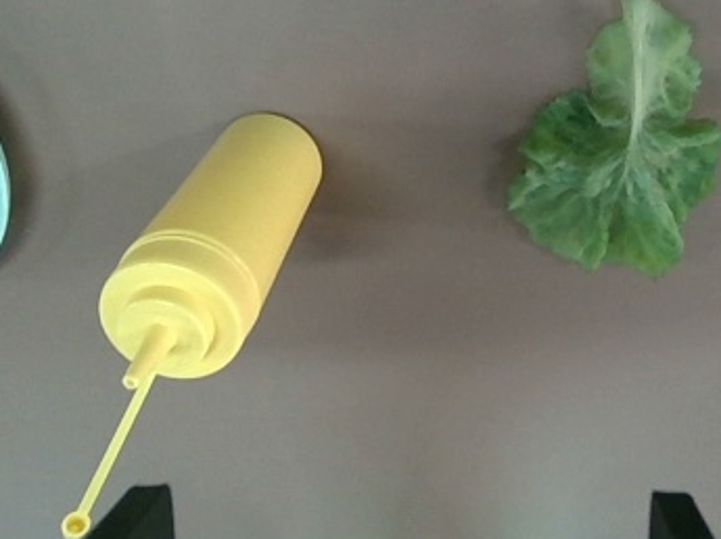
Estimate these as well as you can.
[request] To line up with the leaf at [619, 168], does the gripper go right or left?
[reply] right
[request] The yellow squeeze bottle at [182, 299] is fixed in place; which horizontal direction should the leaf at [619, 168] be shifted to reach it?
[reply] left
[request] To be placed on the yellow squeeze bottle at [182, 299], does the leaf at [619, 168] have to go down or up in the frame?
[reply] down
